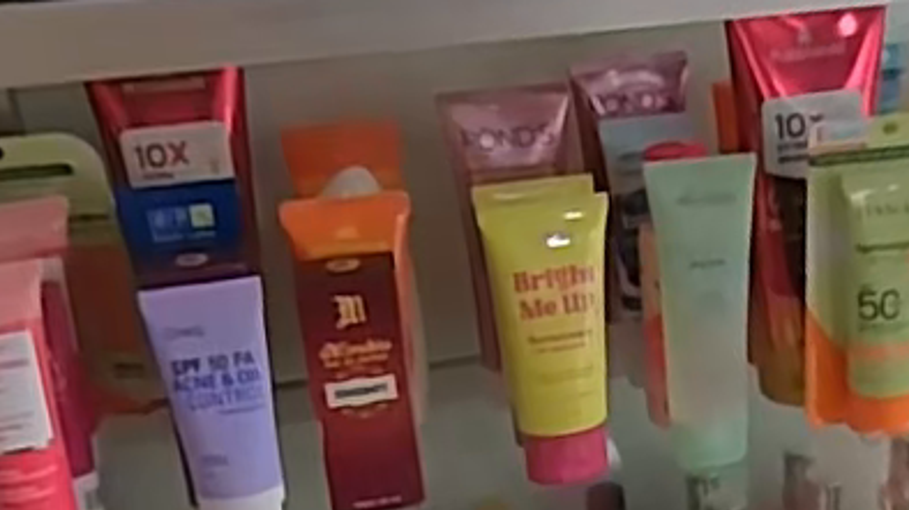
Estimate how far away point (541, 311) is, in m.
0.540
